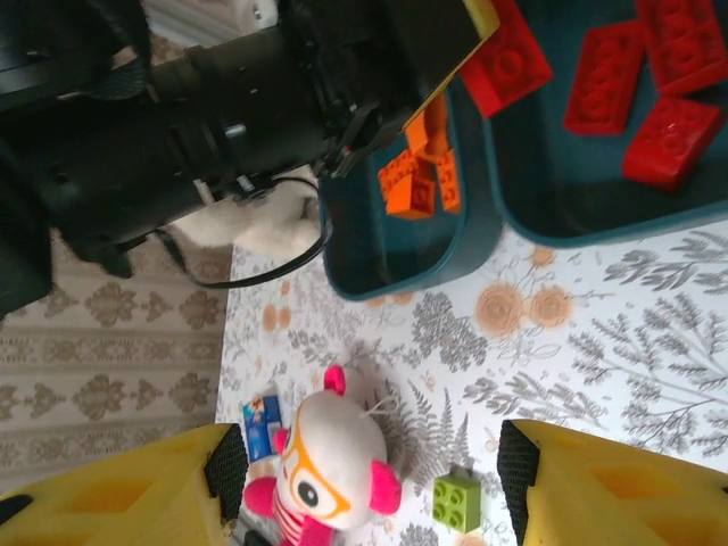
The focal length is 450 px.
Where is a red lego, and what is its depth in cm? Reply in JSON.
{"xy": [612, 50], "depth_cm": 27.7}
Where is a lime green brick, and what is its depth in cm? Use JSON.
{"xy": [456, 495], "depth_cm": 33.1}
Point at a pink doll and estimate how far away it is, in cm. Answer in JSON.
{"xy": [334, 480], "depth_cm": 36.1}
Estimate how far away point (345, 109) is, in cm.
15.9
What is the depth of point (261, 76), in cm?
16.3
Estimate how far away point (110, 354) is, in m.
0.675
